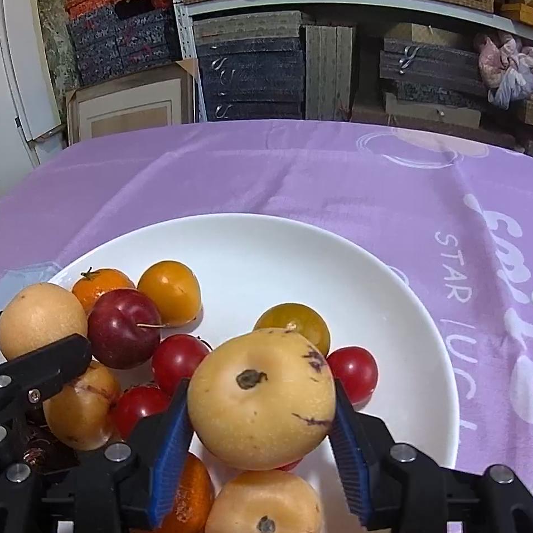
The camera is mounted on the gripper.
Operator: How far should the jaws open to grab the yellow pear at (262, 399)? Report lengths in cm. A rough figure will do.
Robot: 4 cm.
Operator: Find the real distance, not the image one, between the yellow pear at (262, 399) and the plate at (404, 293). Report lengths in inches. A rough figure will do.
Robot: 5 in.
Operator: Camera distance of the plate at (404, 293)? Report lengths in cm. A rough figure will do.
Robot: 17 cm.
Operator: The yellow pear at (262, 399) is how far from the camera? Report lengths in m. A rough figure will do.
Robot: 0.09 m.
